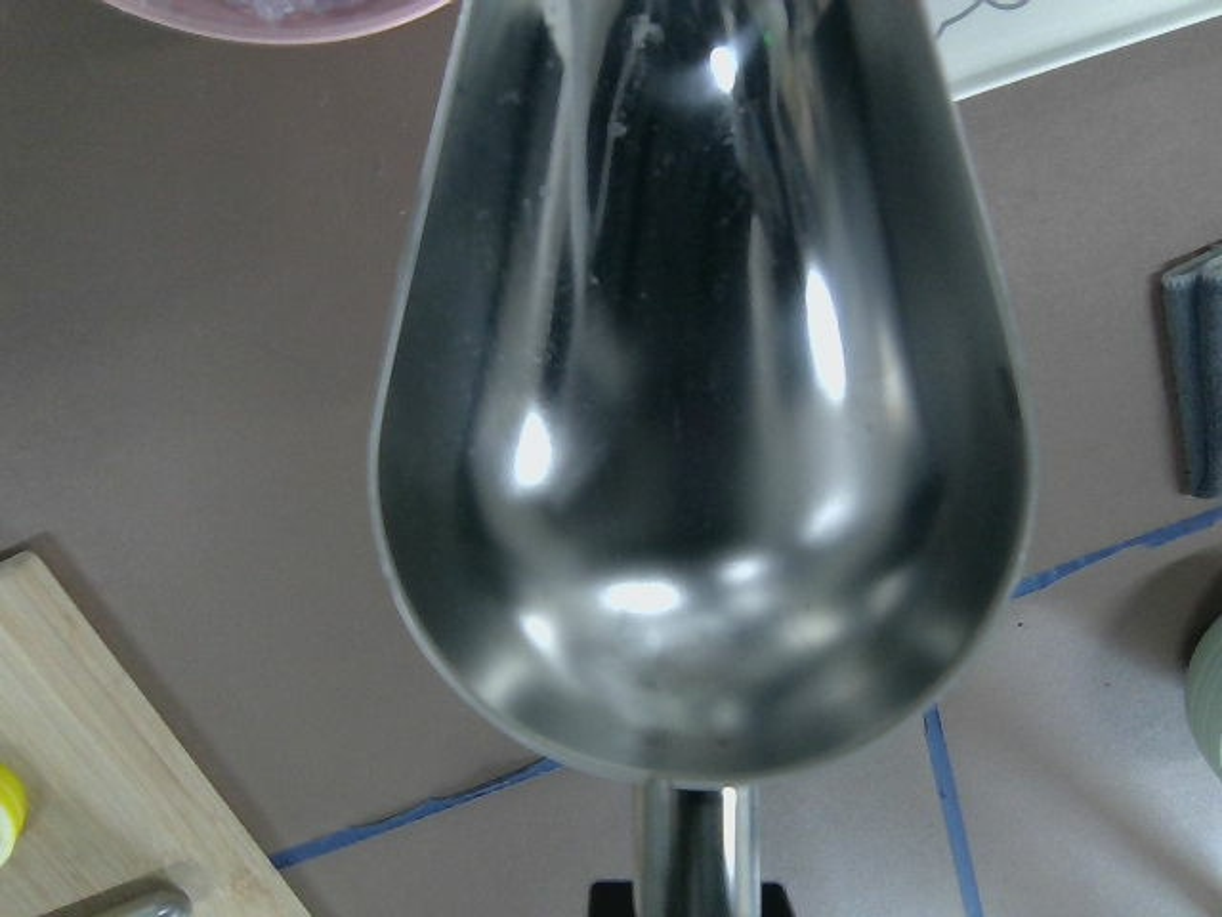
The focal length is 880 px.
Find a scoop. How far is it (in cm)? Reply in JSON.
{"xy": [745, 228], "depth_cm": 15.5}
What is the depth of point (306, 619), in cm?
39.4
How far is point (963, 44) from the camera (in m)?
0.359
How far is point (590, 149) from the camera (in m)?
0.156
